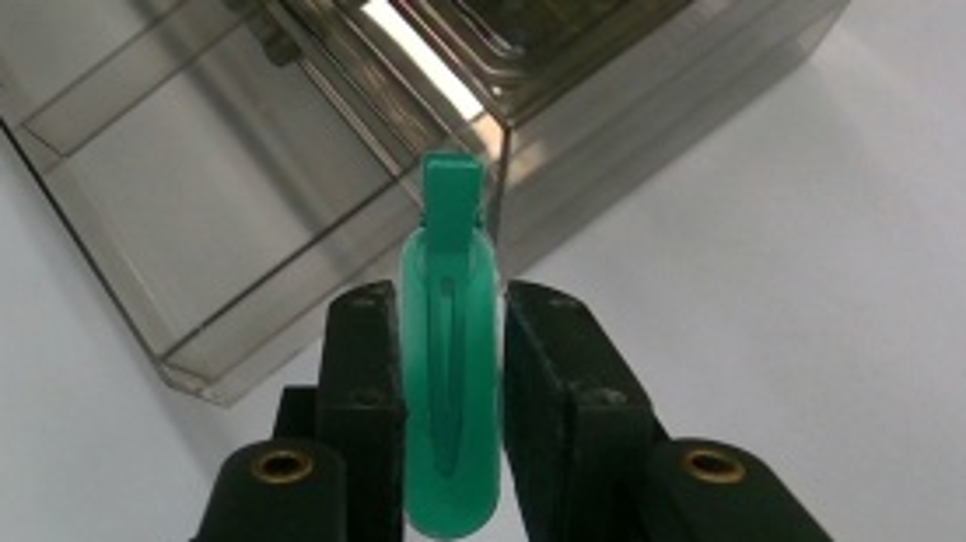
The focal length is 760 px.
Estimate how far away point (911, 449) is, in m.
0.209
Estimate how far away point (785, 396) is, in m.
0.217
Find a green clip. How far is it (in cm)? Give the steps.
Position in the image: (446, 295)
Edge pixels: (445, 155), (452, 536)
Span in the image = sqrt((452 - 445)^2 + (536 - 155)^2) = 381 px
True span ≈ 4.6 cm
Distance from the camera = focal length * true span / span in the image = 760 * 4.6 / 381 = 9.2 cm
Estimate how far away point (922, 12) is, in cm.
24.6
